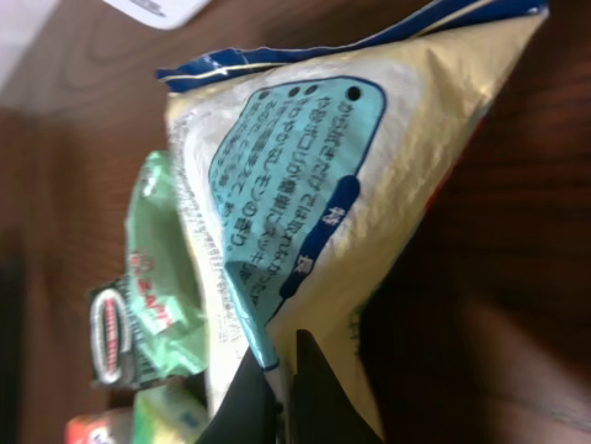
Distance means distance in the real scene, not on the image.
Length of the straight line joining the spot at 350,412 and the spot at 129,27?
0.325 metres

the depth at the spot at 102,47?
0.336 metres

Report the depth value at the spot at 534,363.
0.108 metres

